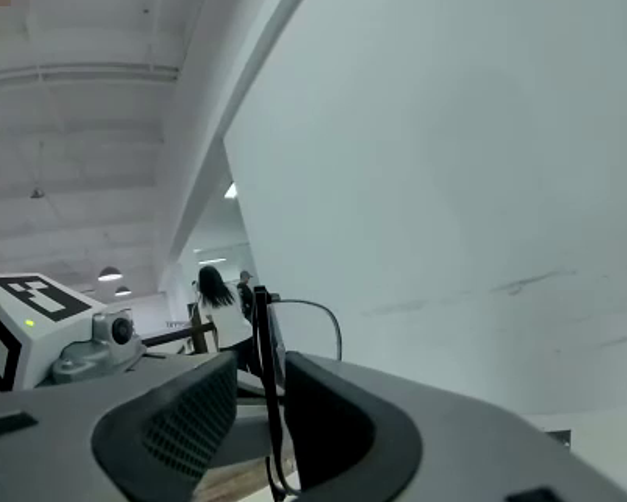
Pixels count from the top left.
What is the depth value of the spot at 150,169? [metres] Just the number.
2.99
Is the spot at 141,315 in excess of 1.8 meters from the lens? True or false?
true
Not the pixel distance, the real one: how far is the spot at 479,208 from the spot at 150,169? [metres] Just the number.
4.02
